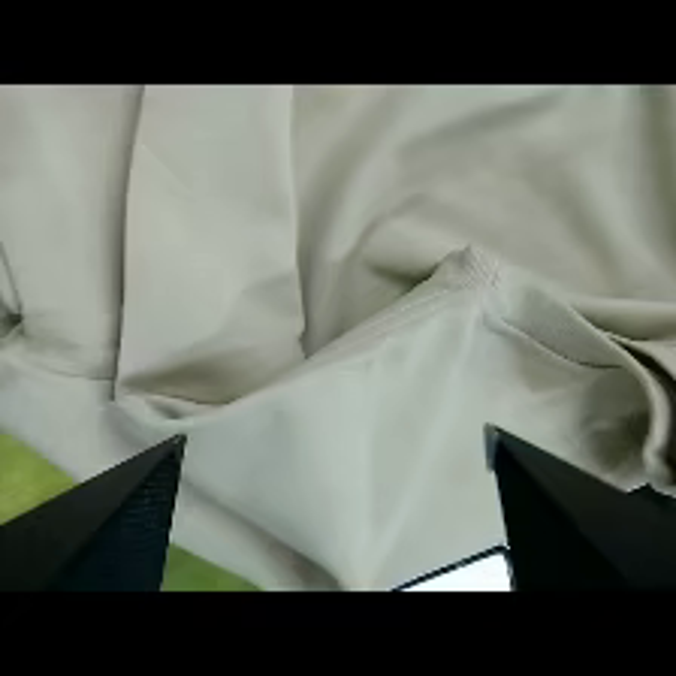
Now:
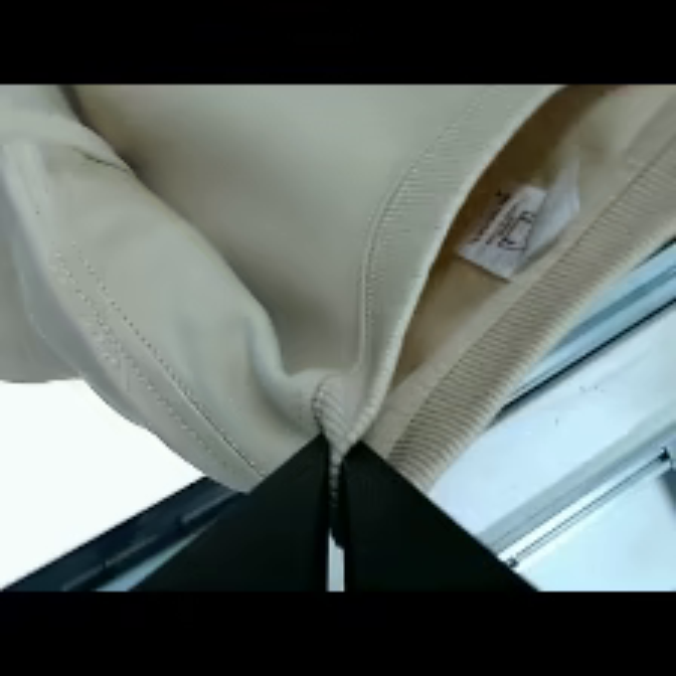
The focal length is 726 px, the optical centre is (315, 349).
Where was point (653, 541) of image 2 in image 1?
out of view
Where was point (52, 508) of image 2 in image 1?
out of view
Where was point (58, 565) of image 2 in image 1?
out of view
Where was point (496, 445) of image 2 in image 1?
out of view
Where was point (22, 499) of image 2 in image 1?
out of view
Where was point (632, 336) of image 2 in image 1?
out of view
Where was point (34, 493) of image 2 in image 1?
out of view
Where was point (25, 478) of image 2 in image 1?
out of view
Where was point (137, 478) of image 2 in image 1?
out of view
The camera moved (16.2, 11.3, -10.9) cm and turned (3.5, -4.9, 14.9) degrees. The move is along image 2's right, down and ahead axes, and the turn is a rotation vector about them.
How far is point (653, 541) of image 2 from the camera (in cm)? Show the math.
In image 1: out of view, so can't triangulate
Depth ≈ 51.3 cm
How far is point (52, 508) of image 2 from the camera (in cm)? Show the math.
In image 1: out of view, so can't triangulate
Depth ≈ 42.6 cm
